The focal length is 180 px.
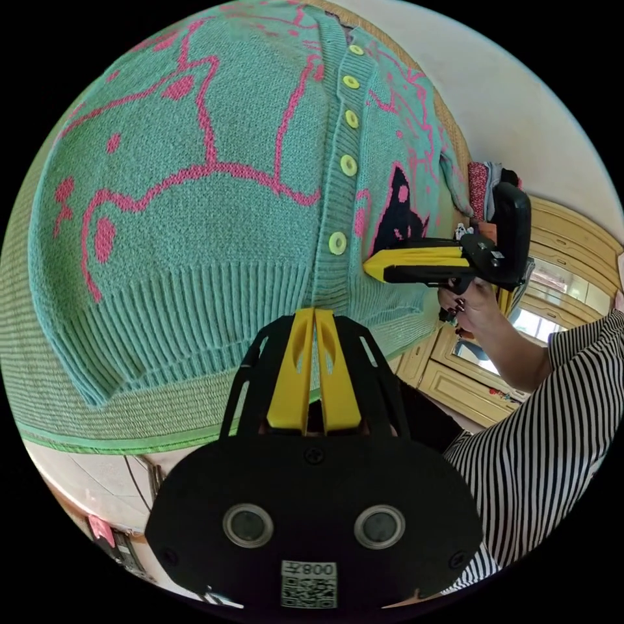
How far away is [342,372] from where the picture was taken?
0.080 metres

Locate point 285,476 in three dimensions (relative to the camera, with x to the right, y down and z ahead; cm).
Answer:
(-0.8, 4.6, 4.1)

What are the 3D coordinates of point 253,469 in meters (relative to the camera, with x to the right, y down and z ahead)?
(-0.018, 0.045, 0.042)

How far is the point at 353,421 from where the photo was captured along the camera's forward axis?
0.061 m

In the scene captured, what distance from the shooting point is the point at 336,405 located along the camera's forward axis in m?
0.067

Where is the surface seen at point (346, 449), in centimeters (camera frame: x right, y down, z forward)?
(1.0, 4.1, 4.8)

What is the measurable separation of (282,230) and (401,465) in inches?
5.14

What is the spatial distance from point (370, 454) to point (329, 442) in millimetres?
14

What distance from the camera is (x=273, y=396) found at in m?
0.070

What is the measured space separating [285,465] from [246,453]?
13 millimetres

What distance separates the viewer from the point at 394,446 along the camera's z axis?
0.048 metres

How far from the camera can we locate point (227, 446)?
1.86 inches

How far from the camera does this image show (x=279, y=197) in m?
0.095

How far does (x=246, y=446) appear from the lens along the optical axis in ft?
0.158

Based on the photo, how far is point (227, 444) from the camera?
4.8cm
